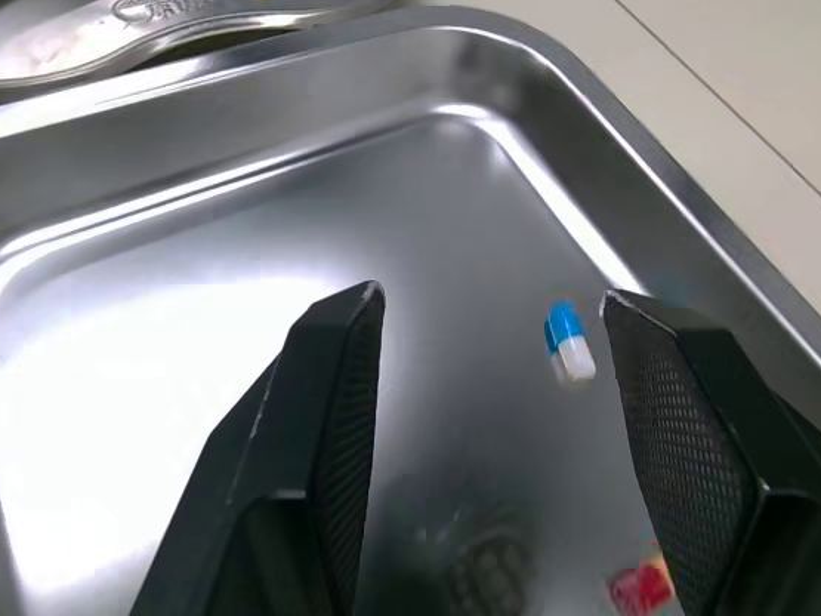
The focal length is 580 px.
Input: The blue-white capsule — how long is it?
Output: Approximately 22 mm.
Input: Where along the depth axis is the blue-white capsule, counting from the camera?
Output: Approximately 154 mm.
